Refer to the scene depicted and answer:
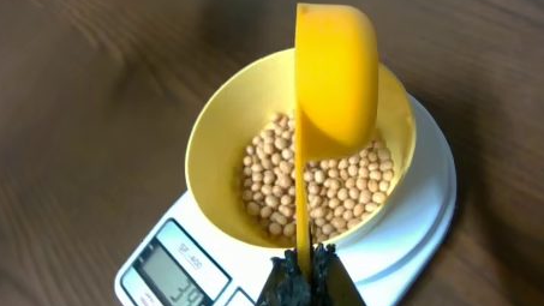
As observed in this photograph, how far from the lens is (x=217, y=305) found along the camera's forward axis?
0.757ft

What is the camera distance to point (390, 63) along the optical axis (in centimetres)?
30.6

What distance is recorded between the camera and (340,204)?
0.211 meters

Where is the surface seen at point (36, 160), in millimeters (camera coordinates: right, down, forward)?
(-222, 7, 381)

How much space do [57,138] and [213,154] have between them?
0.237 m

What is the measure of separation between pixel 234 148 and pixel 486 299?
6.53 inches

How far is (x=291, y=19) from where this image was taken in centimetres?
37.1

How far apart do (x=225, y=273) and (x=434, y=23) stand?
10.00 inches

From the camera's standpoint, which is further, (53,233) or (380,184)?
(53,233)

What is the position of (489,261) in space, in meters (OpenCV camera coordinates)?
(0.123, 0.061, 0.213)

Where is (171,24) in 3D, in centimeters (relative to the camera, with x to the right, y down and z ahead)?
(-10.8, -13.9, 42.8)

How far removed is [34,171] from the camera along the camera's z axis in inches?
14.73

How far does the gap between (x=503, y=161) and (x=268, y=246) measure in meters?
0.161

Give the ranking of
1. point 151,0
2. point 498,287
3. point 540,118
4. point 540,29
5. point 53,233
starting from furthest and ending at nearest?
point 151,0 > point 53,233 > point 540,29 > point 540,118 > point 498,287

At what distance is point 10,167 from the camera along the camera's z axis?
1.272ft

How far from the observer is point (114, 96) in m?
0.393

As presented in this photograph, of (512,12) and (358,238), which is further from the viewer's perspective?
(512,12)

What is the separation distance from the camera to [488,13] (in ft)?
0.986

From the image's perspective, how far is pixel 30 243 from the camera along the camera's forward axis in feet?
1.081

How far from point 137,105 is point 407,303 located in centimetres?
28.9

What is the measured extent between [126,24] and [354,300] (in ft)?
1.507

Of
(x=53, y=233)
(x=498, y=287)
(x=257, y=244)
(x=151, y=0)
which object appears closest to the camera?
(x=257, y=244)

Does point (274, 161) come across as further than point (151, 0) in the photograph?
No
